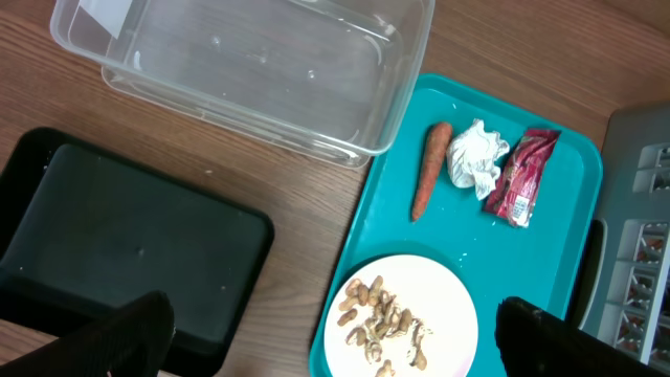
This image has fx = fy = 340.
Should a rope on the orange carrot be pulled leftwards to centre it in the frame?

yes

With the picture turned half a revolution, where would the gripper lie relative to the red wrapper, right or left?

right

